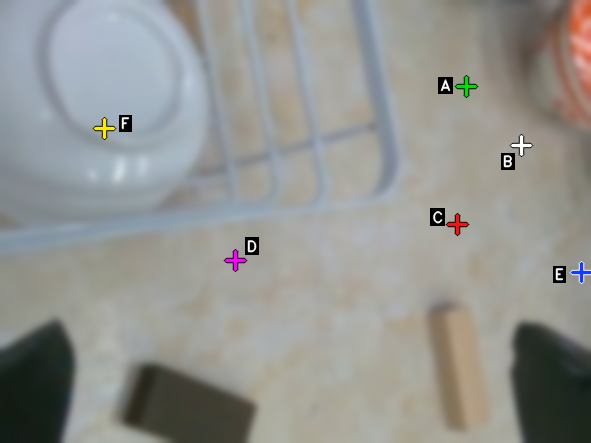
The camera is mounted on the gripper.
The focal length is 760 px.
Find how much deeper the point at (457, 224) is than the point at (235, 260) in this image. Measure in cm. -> 10.9 centimetres
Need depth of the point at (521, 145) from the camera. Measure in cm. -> 56.1 centimetres
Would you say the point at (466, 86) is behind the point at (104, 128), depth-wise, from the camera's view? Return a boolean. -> True
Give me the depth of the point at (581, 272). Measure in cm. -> 58.3 centimetres
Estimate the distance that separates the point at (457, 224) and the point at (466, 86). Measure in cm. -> 10.0 centimetres
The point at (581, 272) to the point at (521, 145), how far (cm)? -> 11.2 centimetres
